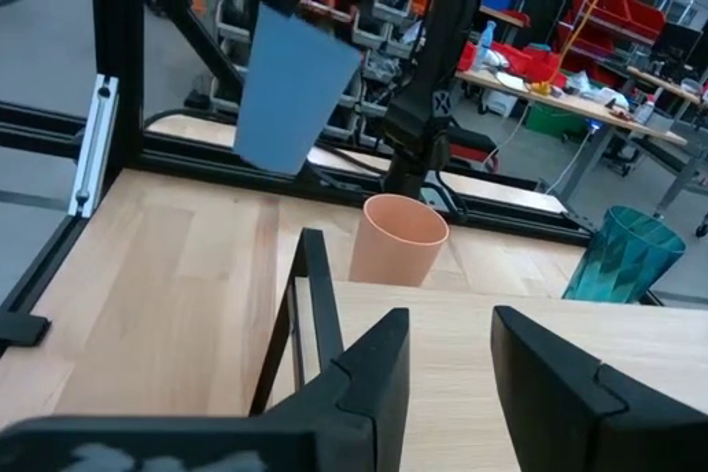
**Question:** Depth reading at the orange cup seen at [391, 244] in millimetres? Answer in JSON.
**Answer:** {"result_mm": 356}

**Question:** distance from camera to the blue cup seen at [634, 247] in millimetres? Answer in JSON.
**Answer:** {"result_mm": 457}

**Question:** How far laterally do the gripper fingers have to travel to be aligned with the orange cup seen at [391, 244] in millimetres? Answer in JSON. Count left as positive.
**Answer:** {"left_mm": 23}

